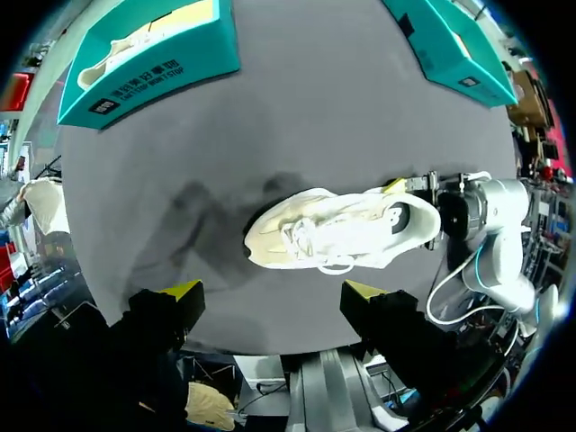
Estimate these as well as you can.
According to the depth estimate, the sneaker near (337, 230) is nine inches from the camera.
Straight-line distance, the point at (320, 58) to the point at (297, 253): thirteen inches.
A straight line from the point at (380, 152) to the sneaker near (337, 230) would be seven inches long.
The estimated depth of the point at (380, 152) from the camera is eleven inches.
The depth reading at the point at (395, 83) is ten inches.
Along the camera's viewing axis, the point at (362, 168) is twelve inches out.
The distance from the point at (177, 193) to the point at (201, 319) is eleven inches.
